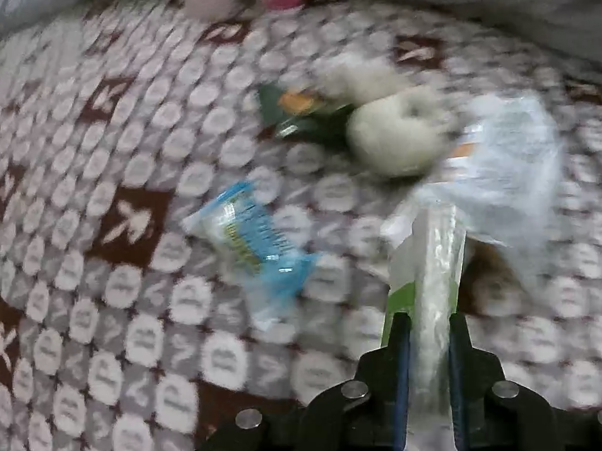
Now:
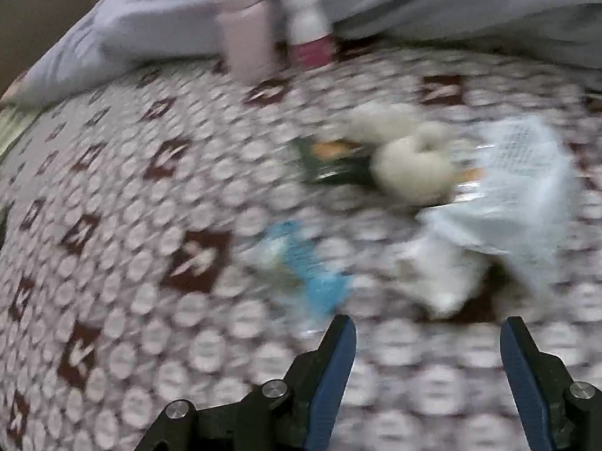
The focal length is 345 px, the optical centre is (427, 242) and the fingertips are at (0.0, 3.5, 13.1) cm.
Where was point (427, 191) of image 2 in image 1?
[409, 162]
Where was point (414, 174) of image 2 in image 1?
[398, 141]
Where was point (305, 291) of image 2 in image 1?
[263, 271]
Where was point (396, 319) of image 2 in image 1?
[367, 306]
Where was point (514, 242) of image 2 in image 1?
[512, 232]
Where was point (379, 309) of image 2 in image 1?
[347, 294]
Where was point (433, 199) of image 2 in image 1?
[412, 171]
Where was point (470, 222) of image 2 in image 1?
[468, 205]
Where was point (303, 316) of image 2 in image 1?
[263, 302]
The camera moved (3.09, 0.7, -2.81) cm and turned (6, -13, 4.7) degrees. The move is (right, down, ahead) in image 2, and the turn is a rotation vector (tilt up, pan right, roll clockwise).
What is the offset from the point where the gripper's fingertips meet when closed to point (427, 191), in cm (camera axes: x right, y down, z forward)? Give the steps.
Same point in image 1: (409, 162)
Lens distortion: small
With the camera's turn undone = (409, 162) rotated by (-6, 13, -4.7) degrees = (482, 197)
Parallax in x = 482 - 427 = 55 px
Pixels from centre = 482 - 427 = 55 px
Depth = (focal length * move right - pixels from centre * move ahead) / parallax = (345 * 3.09 - 55 * (-2.81)) / 55 = (1066.05 - (-154.55)) / 55 = 1220.6 / 55 = 22.2 cm
Right of the camera = (x - centre x) * depth / focal length = (427 - 427) * 22.2 / 345 = 0.0 cm
Down from the camera = (y - centre y) * depth / focal length = (191 - 242) * 22.2 / 345 = -3.3 cm
From the fingertips = (right, down, depth) - fingertips = (0.0, -3.3, 22.2) - (0.0, 3.5, 13.1) = (0.0, -6.8, 9.1) cm
Between the fingers? no
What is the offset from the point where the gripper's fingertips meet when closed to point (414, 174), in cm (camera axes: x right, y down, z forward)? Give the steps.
Same point in image 1: (398, 141)
Lens distortion: small
With the camera's turn undone = (398, 141) rotated by (-6, 13, -4.7) degrees = (470, 178)
Parallax in x = 470 - 414 = 56 px
Pixels from centre = 470 - 427 = 43 px
Depth = (focal length * move right - pixels from centre * move ahead) / parallax = (345 * 3.09 - 43 * (-2.81)) / 56 = (1066.05 - (-120.83)) / 56 = 1186.88 / 56 = 21.2 cm
Right of the camera = (x - centre x) * depth / focal length = (414 - 427) * 21.2 / 345 = -0.8 cm
Down from the camera = (y - centre y) * depth / focal length = (174 - 242) * 21.2 / 345 = -4.2 cm
From the fingertips = (right, down, depth) - fingertips = (-0.8, -4.2, 21.2) - (0.0, 3.5, 13.1) = (-0.8, -7.7, 8.1) cm
Between the fingers? no
